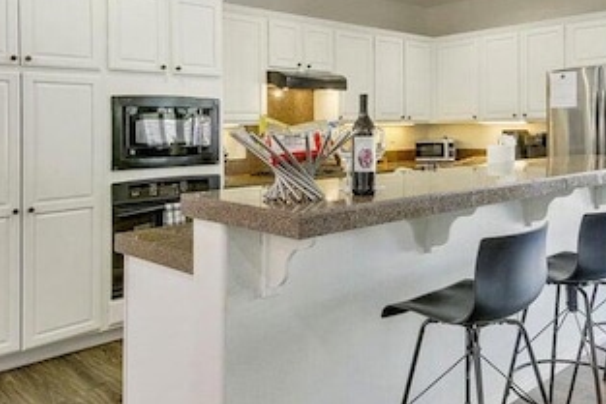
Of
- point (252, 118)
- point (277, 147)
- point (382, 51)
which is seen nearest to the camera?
point (277, 147)

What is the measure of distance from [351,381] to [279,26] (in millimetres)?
3400

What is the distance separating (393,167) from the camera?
614cm

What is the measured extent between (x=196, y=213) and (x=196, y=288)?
27 cm

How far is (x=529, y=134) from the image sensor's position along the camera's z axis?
558 cm

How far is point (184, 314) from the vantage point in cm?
199

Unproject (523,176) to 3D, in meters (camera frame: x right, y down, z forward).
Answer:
(0.87, -0.10, 2.28)

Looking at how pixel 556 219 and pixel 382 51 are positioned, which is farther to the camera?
pixel 382 51

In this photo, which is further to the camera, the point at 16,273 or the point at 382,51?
the point at 382,51

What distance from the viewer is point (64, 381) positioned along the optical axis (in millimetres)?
3412

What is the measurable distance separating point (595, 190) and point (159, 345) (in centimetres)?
245

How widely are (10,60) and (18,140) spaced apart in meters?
0.44

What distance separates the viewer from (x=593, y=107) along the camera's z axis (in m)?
4.56

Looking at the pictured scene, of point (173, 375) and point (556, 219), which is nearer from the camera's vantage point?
point (173, 375)

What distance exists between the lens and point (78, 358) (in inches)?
148

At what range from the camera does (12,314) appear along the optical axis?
11.5 ft

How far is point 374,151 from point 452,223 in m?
0.64

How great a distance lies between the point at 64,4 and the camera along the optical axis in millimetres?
3467

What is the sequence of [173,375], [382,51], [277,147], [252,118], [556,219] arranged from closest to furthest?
1. [277,147]
2. [173,375]
3. [556,219]
4. [252,118]
5. [382,51]

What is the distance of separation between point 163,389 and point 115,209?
1.87 metres

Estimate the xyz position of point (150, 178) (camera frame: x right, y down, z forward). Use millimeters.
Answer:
(-959, -166, 3899)

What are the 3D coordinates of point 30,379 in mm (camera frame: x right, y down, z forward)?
(-1435, 921, 3465)

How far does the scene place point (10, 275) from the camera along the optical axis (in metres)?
3.47
